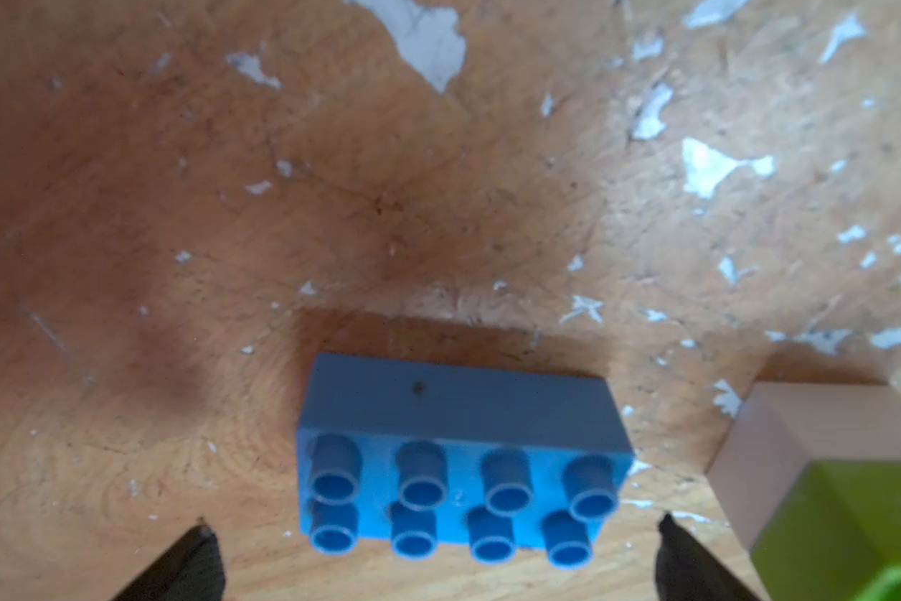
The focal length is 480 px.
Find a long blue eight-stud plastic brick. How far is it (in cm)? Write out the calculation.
Position in the image: (460, 455)
Opposite edges: (296, 452), (627, 477)
Size in pixels = √((627 − 296)² + (477 − 452)²) = 332 px
Real size ≈ 6.3 cm
Distance = focal length × real size / size in pixels = 480 × 6.3 / 332 = 9.1 cm
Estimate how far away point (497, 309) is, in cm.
9.7
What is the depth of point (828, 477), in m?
0.089
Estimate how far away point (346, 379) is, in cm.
9.7
